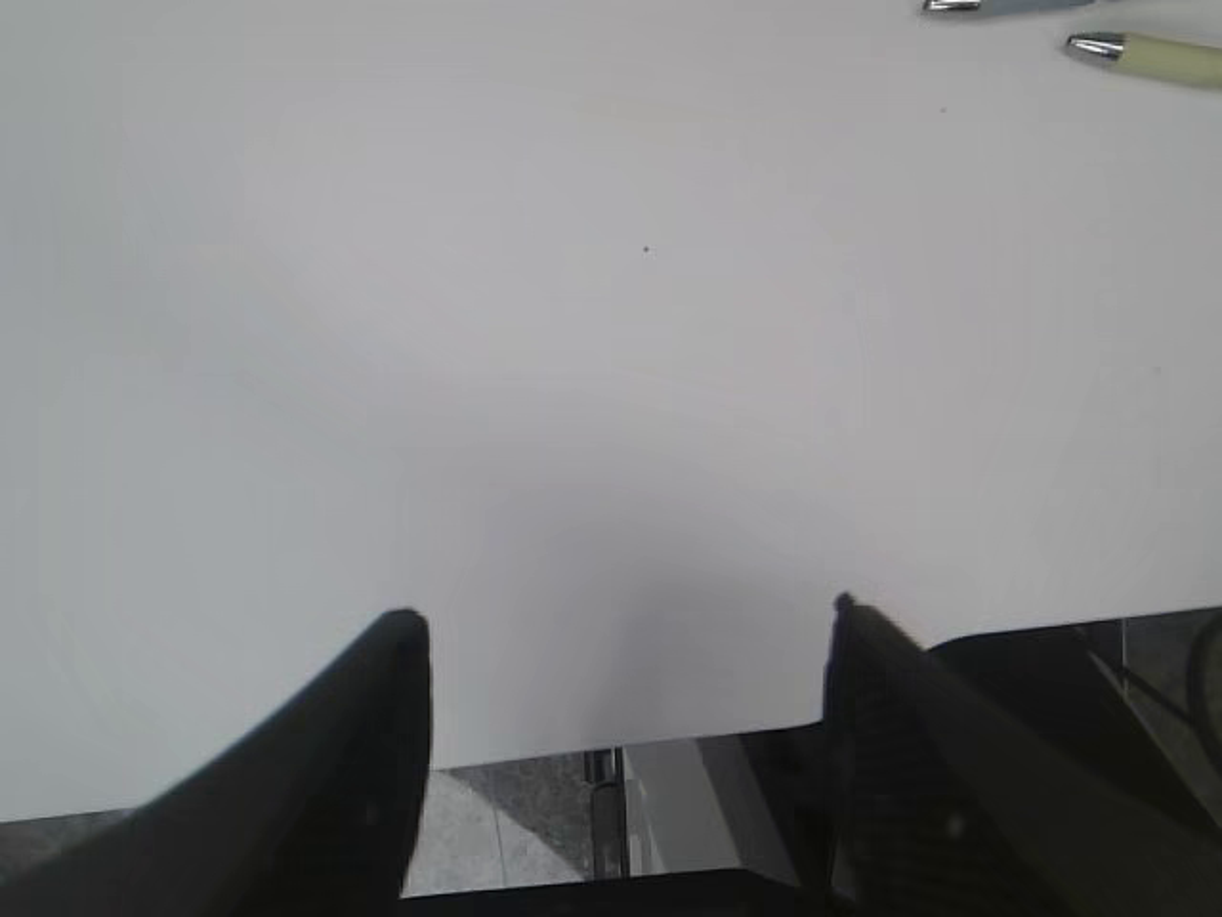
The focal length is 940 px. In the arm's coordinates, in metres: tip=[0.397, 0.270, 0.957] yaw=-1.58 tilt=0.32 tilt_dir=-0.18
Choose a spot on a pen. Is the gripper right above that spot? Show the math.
Pen: pixel (1138, 56)
Where the gripper would land: (589, 492)
Offset right in the image ~ 0.179 m
Offset up in the image ~ 0.145 m
Image right, in the arm's axes = (cos(yaw), sin(yaw)) = (cos(-1.58), sin(-1.58)) = (-0.009, -1.000)
Image up, in the arm's axes = (-sin(yaw), cos(yaw)) = (1.000, -0.009)
Move = offset right * image right + offset up * image up = 0.179 * (-0.009, -1.000) + 0.145 * (1.000, -0.009) = (0.143, -0.180) m
Target = tip + move = (0.397, 0.270) + (0.143, -0.180) = (0.540, 0.090) m
Length of the move = sqrt(0.143**2 + (-0.180)**2) = 0.230 m
Lined up (within 0.02 m)? 0.230 >= 0.02, so no
